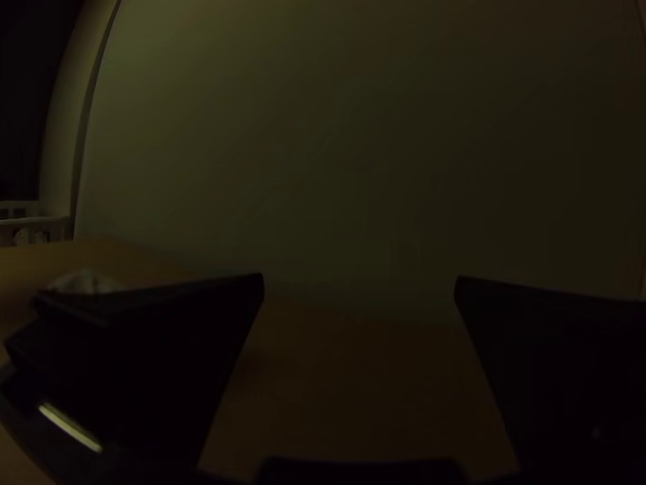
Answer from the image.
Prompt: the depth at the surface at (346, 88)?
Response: about 55.4 cm

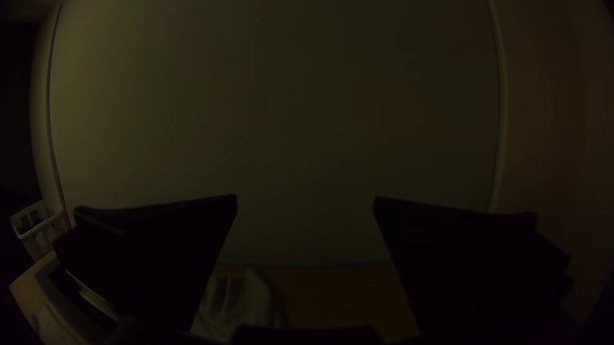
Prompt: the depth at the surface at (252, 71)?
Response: about 41.6 cm

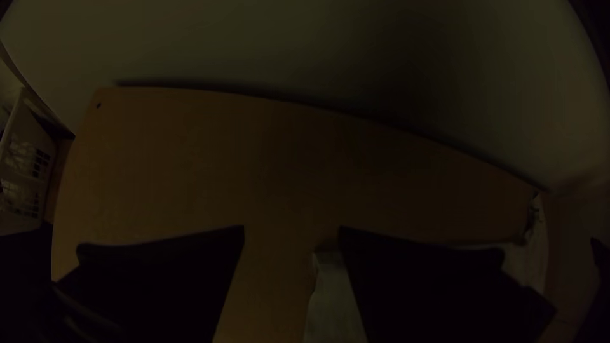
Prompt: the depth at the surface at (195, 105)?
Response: about 19.1 cm

